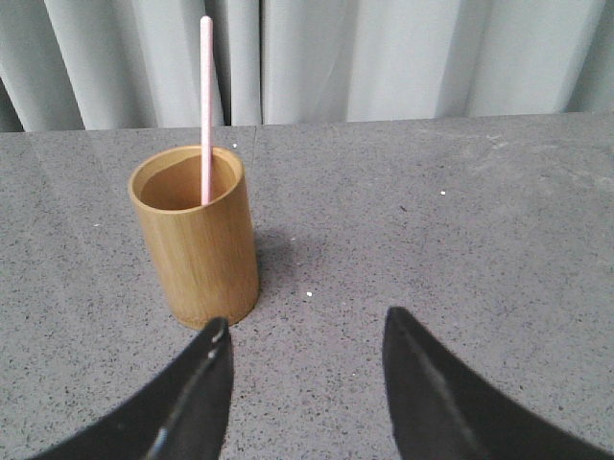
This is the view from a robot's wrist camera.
**how much further forward from the fingertips to the bamboo holder at 201,248
(A) 6.5 centimeters (B) 11.3 centimeters (C) 19.7 centimeters (D) 34.1 centimeters**
C

**left or right of the jaws: the bamboo holder at 201,248
(A) left (B) right**
A

